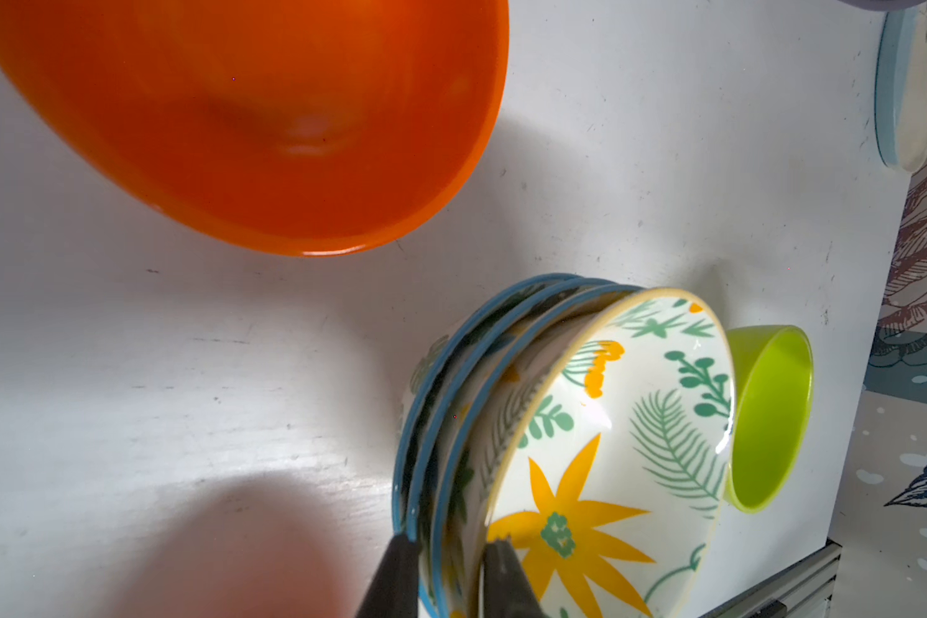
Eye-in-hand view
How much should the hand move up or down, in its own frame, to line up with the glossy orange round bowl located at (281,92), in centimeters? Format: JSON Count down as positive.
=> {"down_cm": -8.8}
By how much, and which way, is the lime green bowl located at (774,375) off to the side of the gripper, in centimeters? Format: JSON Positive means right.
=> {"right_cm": 21.6}
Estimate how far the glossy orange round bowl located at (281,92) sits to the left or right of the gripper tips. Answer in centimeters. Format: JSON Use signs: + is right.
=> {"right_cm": -5.3}
